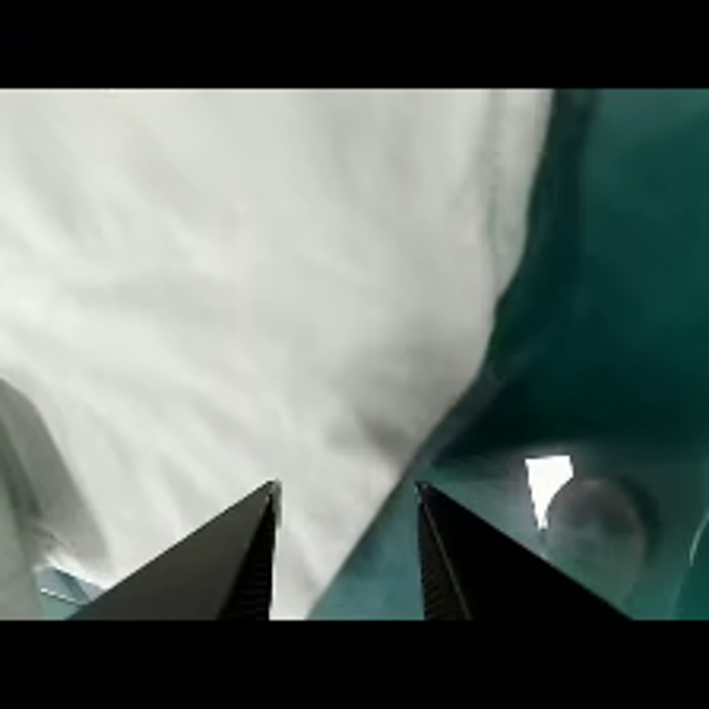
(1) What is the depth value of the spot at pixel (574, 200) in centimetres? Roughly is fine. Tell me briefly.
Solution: 12cm, roughly.
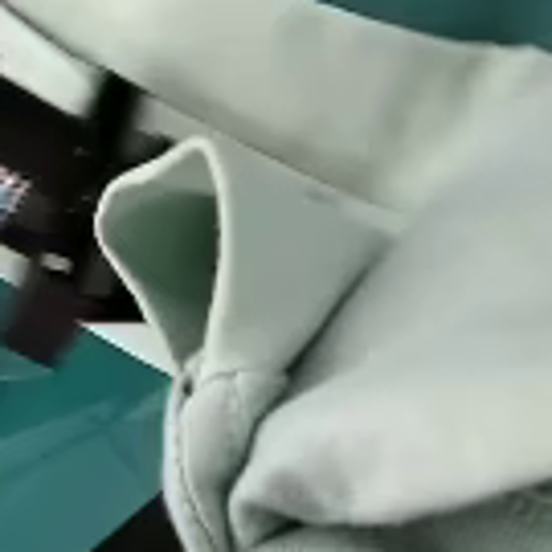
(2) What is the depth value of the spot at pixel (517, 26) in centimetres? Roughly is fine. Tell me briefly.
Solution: 38cm, roughly.
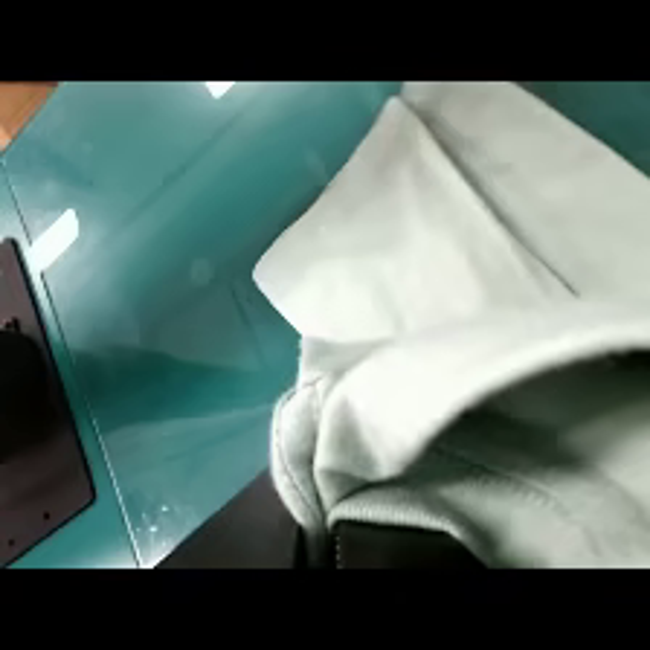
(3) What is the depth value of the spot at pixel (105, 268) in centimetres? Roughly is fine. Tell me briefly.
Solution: 53cm, roughly.
